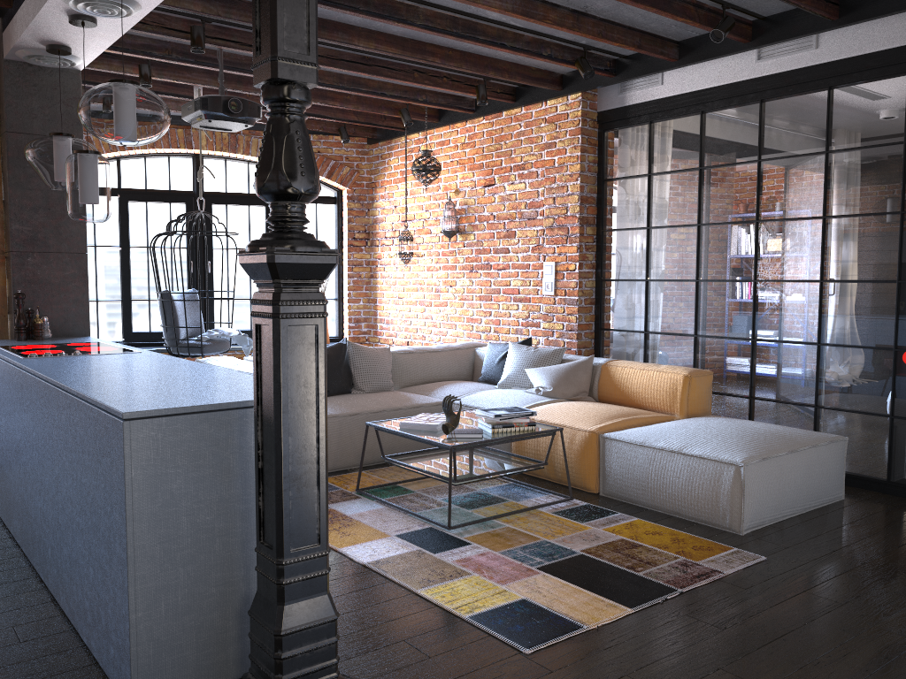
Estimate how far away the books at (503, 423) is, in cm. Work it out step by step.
Endpoints: (479, 424), (536, 422)
Physical span ≈ 29.9 cm
Span in pixels = √((536 - 479)² + (424 - 422)²) = 57 px
Focal length ≈ 780 px
Distance from the camera = focal length · physical span / span in pixels = 780 · 29.9 / 57 = 409.2 cm
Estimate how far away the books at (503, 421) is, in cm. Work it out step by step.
Endpoints: (480, 420), (531, 420)
Physical span ≈ 27.0 cm
Span in pixels = 531 - 480 = 51 px
Distance from the camera = focal length · physical span / span in pixels = 780 · 27.0 / 51 = 412.9 cm
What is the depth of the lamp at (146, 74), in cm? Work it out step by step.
Endpoints: (145, 61), (145, 87)
Physical span ≈ 18.2 cm
Span in pixels = 87 - 61 = 26 px
Distance from the camera = focal length · physical span / span in pixels = 780 · 18.2 / 26 = 546.0 cm
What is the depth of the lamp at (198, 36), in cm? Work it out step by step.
Endpoints: (202, 22), (202, 54)
Physical span ≈ 18.9 cm
Span in pixels = 54 - 22 = 32 px
Distance from the camera = focal length · physical span / span in pixels = 780 · 18.9 / 32 = 460.7 cm
